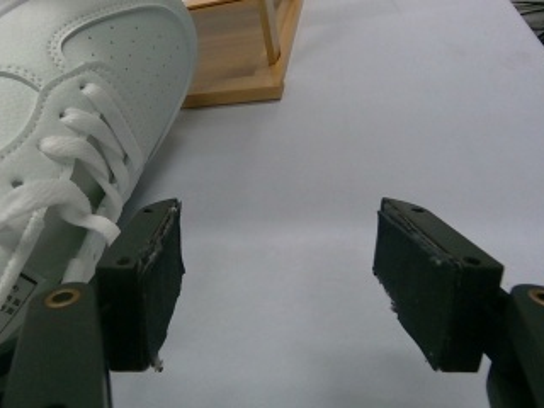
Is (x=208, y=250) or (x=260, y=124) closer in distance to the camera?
(x=208, y=250)

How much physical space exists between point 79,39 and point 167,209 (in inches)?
3.90

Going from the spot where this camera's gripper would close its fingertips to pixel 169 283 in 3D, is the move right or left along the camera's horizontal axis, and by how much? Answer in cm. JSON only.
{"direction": "left", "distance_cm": 2.6}

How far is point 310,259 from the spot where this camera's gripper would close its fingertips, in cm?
5.6

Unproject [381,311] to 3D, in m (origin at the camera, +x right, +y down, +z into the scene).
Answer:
(0.041, 0.041, 0.143)

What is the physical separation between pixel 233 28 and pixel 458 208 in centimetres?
27.7

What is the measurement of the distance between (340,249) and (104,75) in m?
0.124

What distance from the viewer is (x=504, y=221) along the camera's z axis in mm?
161

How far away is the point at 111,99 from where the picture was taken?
14.7 cm

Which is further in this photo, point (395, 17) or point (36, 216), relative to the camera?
point (395, 17)

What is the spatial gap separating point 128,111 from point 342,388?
5.45 inches

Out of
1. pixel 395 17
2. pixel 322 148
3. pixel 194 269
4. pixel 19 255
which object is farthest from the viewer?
pixel 395 17

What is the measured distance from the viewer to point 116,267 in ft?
0.222

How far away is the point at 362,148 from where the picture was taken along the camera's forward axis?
0.207 m

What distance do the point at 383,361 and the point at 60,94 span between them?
0.150m

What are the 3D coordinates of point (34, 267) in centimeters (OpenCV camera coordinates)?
(-8.1, 2.2, 12.1)

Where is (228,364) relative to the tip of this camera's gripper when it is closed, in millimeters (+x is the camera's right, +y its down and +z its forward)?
(-18, 54, 25)

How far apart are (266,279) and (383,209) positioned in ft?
0.251

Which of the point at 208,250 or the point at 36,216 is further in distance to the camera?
the point at 208,250

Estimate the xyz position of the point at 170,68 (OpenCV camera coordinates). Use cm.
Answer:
(-5.2, -7.0, 18.7)

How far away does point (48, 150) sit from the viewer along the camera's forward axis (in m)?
0.119

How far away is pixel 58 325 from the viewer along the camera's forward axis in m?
0.058

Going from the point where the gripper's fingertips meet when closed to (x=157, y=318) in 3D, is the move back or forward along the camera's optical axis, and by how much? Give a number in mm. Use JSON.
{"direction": "back", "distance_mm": 36}

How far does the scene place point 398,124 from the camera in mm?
215

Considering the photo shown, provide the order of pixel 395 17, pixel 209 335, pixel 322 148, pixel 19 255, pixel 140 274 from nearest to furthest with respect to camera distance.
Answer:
1. pixel 140 274
2. pixel 19 255
3. pixel 209 335
4. pixel 322 148
5. pixel 395 17

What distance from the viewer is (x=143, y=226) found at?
8.4cm

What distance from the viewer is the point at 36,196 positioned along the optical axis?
10.3 cm
